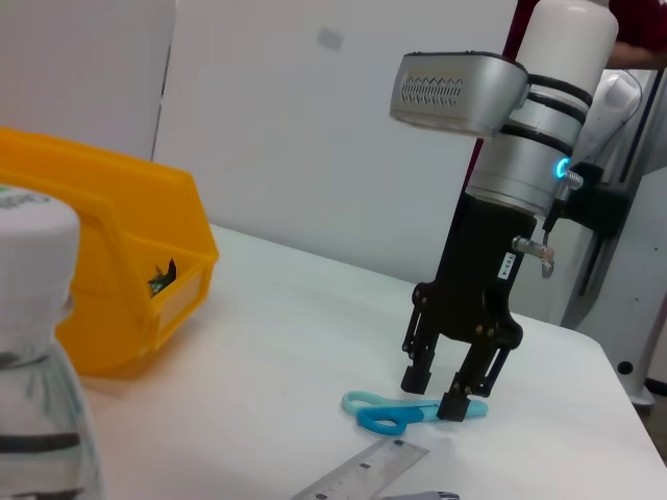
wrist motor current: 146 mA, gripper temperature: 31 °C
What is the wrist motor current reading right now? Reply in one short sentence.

The wrist motor current is 146 mA.

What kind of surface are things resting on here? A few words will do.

A white tabletop

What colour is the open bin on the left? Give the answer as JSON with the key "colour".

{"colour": "yellow-orange"}

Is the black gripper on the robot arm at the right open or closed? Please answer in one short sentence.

The gripper is open, with its fingers apart.

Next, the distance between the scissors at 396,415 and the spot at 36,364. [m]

about 0.346 m

